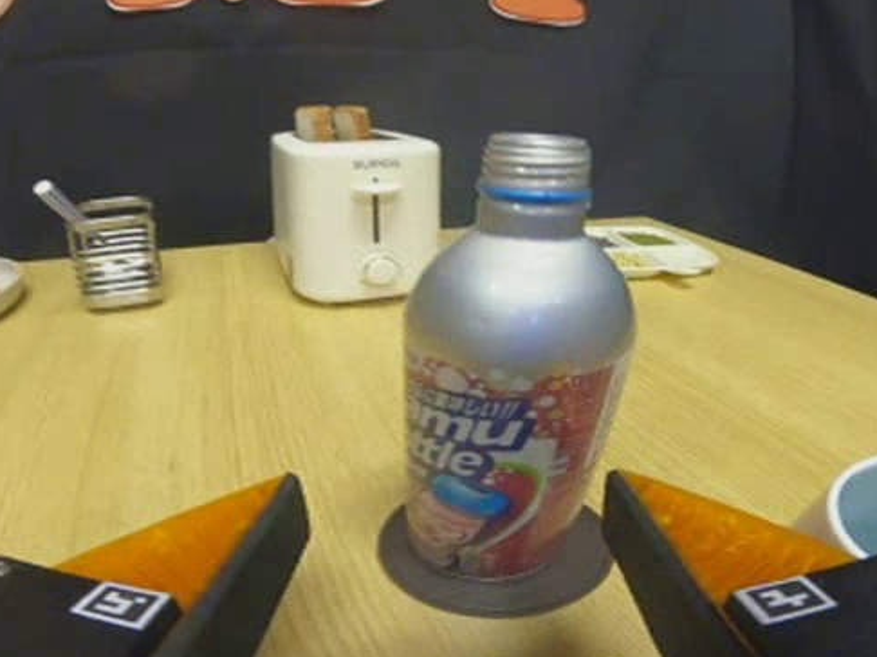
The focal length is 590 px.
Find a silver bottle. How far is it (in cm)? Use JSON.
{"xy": [516, 387], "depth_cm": 14.0}
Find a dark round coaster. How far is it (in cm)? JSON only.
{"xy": [493, 580], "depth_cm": 17.7}
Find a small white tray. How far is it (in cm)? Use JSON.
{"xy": [654, 248], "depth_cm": 55.4}
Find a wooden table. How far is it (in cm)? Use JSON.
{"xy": [80, 423], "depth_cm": 26.2}
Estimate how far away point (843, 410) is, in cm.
28.7
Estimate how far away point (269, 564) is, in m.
0.12
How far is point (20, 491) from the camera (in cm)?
20.3
